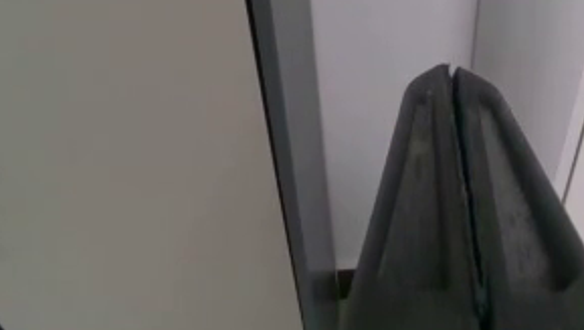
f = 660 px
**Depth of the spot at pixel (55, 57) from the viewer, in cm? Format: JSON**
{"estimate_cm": 37.0}

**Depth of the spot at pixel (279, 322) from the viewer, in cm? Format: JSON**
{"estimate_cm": 56.6}

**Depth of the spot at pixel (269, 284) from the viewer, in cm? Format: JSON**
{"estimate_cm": 52.1}

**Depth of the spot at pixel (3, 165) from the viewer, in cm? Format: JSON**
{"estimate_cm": 43.7}

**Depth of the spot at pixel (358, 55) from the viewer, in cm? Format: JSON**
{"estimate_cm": 73.4}

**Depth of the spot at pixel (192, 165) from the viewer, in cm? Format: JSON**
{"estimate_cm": 42.2}

